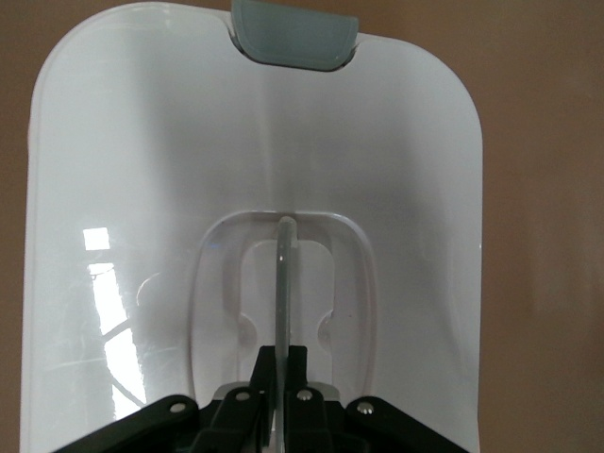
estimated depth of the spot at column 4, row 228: 0.294 m
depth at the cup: Not in view
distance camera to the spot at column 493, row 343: 0.409 m
